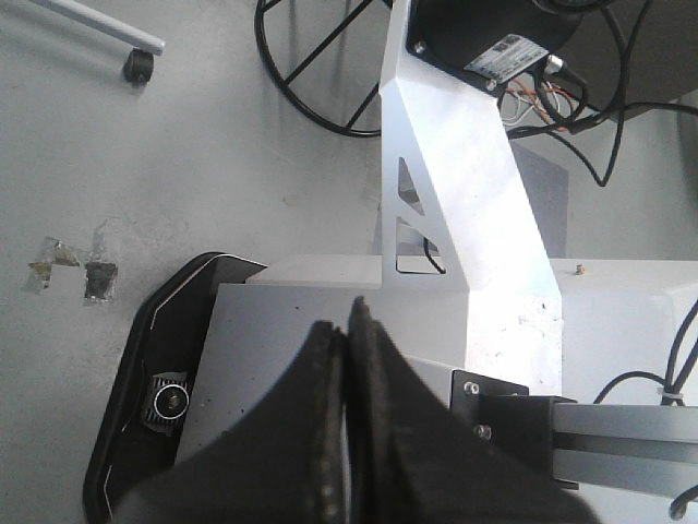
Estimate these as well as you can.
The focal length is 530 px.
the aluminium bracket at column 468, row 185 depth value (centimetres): 47.4
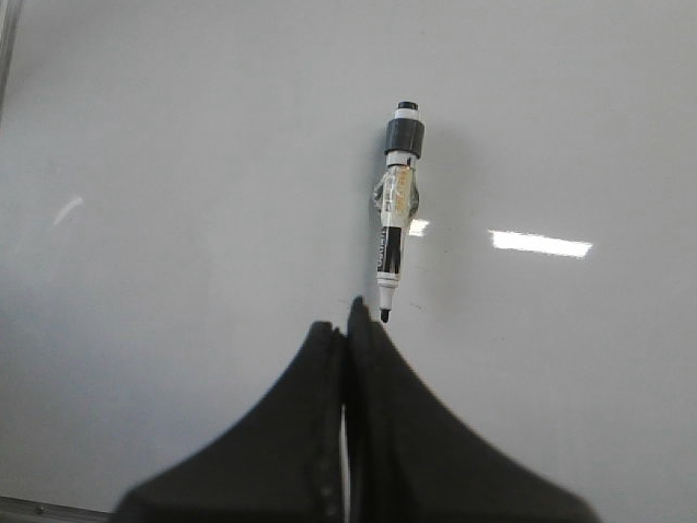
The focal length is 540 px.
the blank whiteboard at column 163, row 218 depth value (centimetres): 35.9
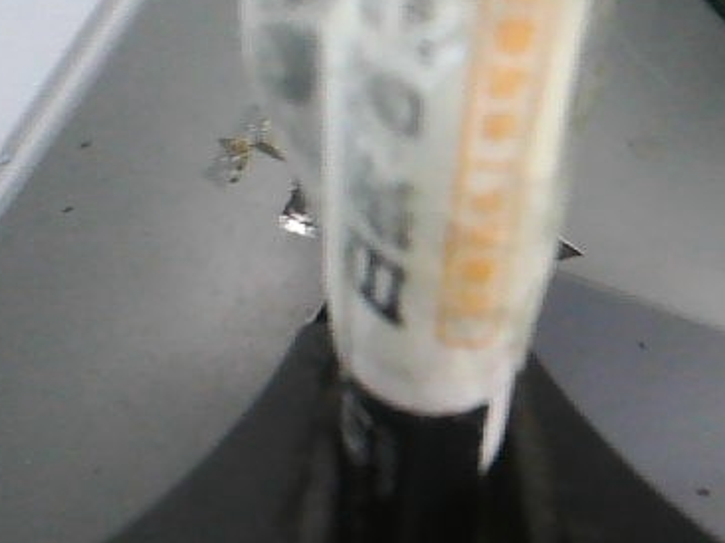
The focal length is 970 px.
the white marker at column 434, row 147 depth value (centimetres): 6.9
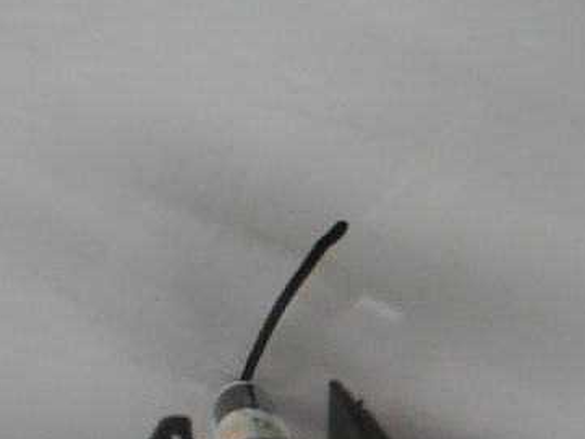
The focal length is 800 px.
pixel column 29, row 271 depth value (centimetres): 23.4
